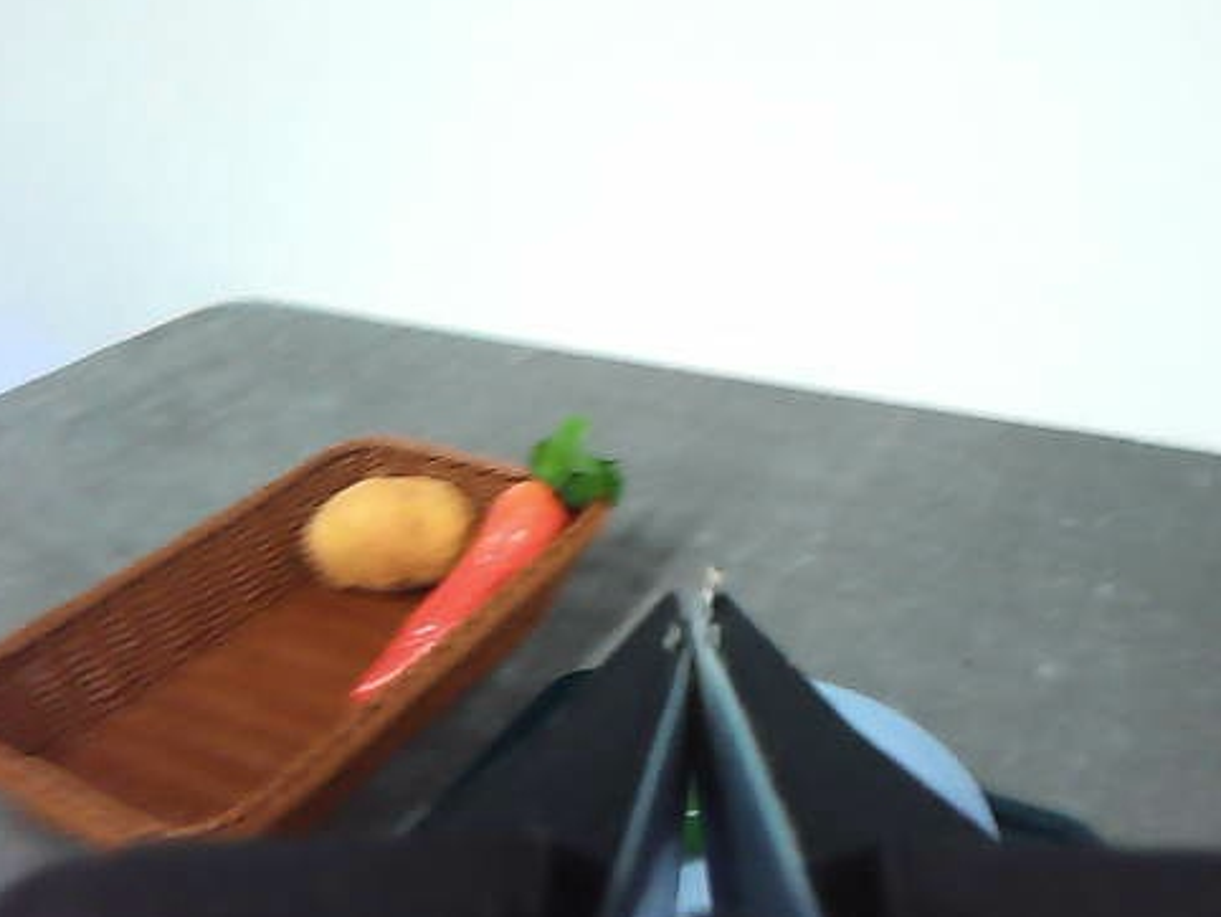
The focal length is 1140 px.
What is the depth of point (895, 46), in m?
0.73
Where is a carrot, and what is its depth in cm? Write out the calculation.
Pixel: (525, 518)
Opposite edges: (350, 693), (550, 492)
Span in pixels = sqrt((550 - 350)**2 + (693 - 492)**2) = 284 px
Actual span ~ 13.7 cm
Depth = focal length * actual span / span in pixels = 1140 * 13.7 / 284 = 55.0 cm
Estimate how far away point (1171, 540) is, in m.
0.67
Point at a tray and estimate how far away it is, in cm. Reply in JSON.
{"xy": [176, 702], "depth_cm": 55.5}
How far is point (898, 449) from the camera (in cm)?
77.8
